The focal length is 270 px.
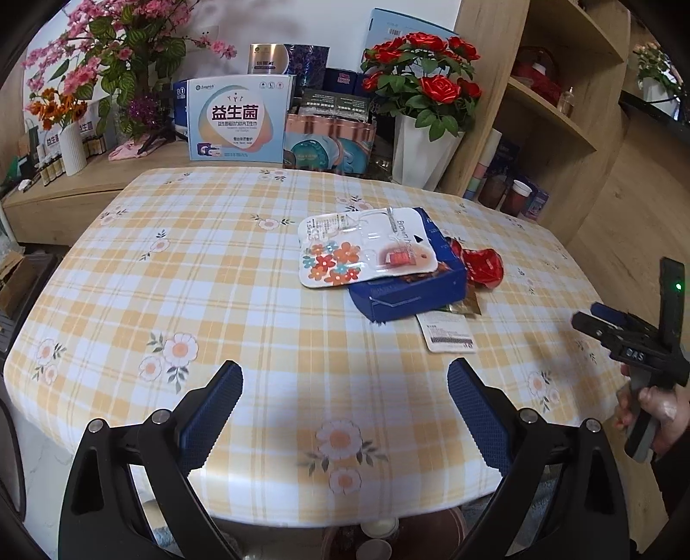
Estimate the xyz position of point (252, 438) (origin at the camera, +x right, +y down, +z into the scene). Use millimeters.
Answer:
(-75, 126, 184)

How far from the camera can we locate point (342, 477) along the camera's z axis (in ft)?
0.575

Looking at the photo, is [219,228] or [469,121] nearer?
[219,228]

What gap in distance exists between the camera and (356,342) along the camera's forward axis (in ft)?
0.887

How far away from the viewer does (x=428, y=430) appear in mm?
214

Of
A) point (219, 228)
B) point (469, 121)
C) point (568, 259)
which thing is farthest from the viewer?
point (568, 259)

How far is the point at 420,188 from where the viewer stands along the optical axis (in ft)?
2.052

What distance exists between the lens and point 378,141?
0.738 metres

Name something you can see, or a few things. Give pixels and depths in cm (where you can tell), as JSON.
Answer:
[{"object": "flowery plastic packet", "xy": [367, 250], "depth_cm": 31.7}, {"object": "brown bin", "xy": [388, 534]}, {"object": "white paper slip", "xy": [446, 334], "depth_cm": 27.7}, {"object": "checked table", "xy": [216, 276], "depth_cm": 29.4}, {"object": "gold wrapper", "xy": [466, 307], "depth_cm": 30.3}, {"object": "blue box", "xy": [410, 289], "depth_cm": 26.6}]

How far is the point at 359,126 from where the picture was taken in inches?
19.17

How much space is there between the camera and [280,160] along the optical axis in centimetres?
61.1

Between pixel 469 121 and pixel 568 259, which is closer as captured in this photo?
pixel 469 121

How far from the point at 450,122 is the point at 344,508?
2.013 ft

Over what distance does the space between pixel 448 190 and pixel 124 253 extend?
722 millimetres

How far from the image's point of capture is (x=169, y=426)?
0.061m

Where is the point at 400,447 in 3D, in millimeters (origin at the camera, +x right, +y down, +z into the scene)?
(51, 143, 200)

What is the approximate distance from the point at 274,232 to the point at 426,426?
0.315 meters

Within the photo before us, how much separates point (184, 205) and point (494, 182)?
78.6cm
